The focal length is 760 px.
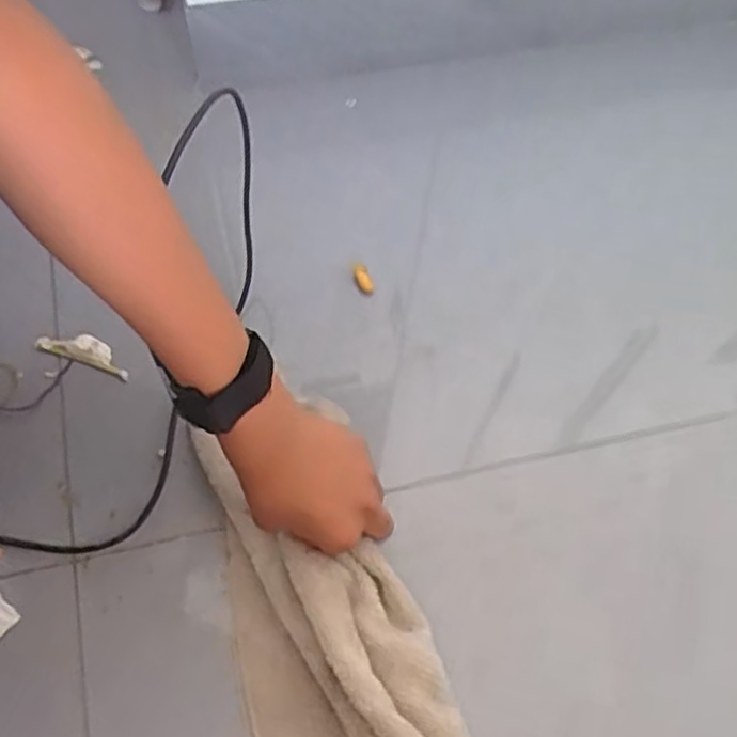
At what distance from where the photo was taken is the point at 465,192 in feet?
2.518

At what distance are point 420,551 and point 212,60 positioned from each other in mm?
504

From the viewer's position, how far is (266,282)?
663 millimetres

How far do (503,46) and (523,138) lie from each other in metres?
0.095

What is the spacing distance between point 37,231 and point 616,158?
31.24 inches

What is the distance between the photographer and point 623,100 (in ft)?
2.947

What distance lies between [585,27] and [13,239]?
61.7 cm

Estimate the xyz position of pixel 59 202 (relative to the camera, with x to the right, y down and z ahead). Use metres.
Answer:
(-0.147, -0.079, 0.363)

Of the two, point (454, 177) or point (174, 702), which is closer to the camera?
point (174, 702)

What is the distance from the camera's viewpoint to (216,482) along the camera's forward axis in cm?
58.1

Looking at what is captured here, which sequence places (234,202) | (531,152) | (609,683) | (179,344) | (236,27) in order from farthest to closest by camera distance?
(531,152)
(236,27)
(234,202)
(609,683)
(179,344)

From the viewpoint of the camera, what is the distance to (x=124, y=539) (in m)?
0.553

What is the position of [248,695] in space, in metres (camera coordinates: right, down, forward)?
(-0.083, 0.227, 0.527)

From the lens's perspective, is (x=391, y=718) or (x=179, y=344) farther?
(x=391, y=718)

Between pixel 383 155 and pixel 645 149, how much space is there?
1.269 feet

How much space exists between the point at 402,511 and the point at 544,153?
0.420m

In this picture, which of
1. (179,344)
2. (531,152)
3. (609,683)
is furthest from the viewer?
(531,152)

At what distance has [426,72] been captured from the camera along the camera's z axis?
0.767 meters

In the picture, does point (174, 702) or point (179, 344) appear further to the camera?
point (174, 702)

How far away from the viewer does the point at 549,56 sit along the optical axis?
773mm

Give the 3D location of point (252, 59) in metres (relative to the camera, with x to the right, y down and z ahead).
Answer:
(-0.112, -0.299, 0.737)

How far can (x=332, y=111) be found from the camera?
2.529 feet

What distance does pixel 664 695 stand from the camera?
21.48 inches
